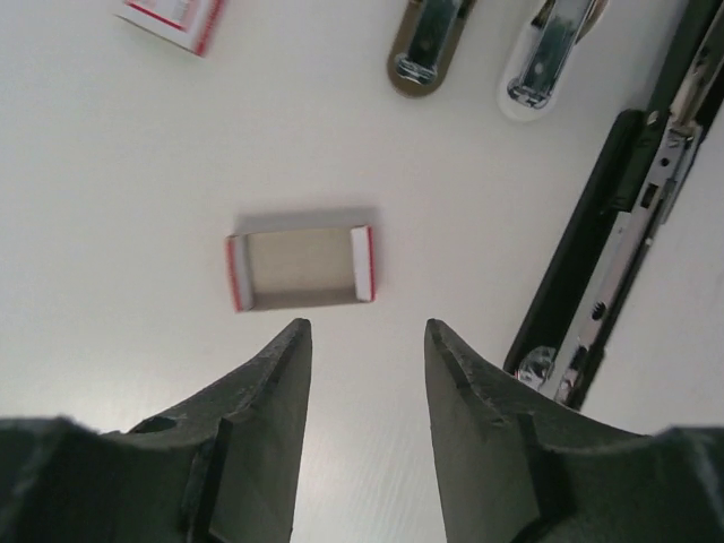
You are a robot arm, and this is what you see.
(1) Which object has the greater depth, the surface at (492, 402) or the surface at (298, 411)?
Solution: surface at (298, 411)
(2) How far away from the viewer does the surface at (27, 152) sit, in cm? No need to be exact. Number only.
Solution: 23
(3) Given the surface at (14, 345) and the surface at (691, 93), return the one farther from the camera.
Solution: surface at (14, 345)
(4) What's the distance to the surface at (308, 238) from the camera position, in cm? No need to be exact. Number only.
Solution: 24
